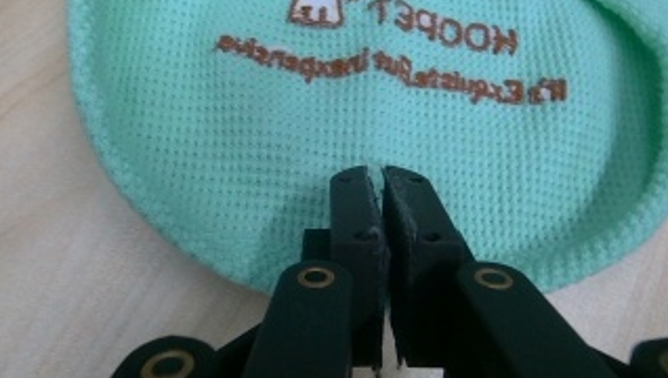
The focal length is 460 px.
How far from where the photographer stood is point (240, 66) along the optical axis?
0.337 ft

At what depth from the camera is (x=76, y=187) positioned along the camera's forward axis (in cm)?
11.1

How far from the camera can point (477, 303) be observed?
0.209 feet

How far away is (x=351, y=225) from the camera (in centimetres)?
7.9

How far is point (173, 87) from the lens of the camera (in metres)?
0.101

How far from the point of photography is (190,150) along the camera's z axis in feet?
0.320

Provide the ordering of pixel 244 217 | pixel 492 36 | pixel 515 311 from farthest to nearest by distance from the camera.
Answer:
pixel 492 36, pixel 244 217, pixel 515 311

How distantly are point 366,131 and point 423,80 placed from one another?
0.069ft

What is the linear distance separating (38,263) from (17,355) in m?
0.020

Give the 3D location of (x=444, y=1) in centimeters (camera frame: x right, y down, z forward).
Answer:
(3.2, -5.5, 13.2)

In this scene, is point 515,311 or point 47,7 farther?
point 47,7

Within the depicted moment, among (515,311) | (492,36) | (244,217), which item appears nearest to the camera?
(515,311)

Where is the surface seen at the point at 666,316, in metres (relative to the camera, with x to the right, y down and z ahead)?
(0.084, 0.032, 0.115)

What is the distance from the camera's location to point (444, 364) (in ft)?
0.251

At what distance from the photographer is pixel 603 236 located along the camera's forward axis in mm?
115

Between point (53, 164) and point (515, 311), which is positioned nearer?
point (515, 311)

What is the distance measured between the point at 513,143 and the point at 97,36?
9.6 cm

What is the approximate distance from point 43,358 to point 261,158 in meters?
0.065

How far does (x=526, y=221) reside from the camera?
0.100 m

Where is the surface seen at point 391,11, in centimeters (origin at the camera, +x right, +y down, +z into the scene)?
(1.6, -5.0, 12.7)

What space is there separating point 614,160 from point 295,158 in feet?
0.287

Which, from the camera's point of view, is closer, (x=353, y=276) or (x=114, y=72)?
(x=353, y=276)
